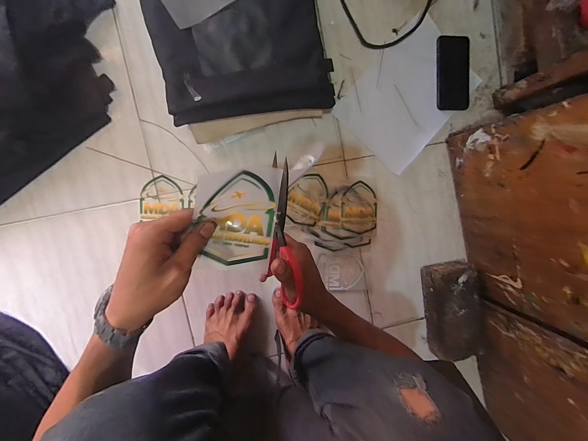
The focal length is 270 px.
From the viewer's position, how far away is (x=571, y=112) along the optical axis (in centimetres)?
35.4

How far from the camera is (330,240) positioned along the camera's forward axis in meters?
0.578

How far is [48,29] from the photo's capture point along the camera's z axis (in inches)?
17.98

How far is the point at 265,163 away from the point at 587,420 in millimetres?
674

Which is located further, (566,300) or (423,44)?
(423,44)

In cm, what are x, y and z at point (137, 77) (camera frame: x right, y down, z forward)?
(-30.0, -27.4, 51.3)

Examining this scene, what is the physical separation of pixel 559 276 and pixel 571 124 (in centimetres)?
22.4

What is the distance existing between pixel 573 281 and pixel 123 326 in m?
0.587

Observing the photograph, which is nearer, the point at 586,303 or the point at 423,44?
the point at 586,303

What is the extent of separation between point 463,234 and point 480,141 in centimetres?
21.4

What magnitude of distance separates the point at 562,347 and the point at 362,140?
0.485m

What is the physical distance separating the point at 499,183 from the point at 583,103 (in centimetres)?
16.4

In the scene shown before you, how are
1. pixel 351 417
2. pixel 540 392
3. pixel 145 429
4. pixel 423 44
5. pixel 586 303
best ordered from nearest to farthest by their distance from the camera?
pixel 145 429 < pixel 351 417 < pixel 586 303 < pixel 540 392 < pixel 423 44

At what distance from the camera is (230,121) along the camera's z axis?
0.488m

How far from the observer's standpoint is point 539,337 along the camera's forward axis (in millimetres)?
447

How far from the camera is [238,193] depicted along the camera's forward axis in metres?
0.278

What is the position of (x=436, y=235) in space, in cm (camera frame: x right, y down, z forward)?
(33.3, 3.4, 62.2)

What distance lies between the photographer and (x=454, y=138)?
0.560m

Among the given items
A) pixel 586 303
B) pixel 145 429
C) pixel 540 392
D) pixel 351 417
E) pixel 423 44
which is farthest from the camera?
pixel 423 44

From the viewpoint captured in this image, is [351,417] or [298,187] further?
[298,187]

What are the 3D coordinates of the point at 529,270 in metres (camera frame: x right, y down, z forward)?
(0.407, 0.086, 0.461)

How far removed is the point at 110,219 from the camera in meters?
0.535

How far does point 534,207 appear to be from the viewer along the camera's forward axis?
43.4cm
